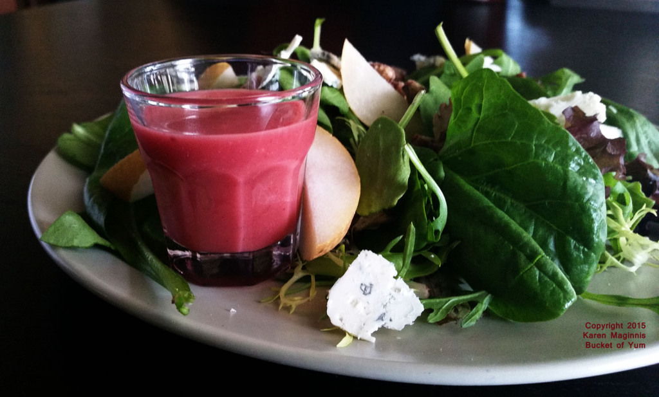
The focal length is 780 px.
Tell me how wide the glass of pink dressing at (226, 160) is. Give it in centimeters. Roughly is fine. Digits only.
5
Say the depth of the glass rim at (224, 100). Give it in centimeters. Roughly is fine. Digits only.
21
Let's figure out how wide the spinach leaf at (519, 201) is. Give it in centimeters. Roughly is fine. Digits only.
5
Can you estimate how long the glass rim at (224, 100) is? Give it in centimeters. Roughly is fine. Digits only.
6
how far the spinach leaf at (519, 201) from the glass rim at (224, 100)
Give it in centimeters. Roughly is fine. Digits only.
9
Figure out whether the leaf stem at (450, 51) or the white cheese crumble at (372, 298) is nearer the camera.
white cheese crumble
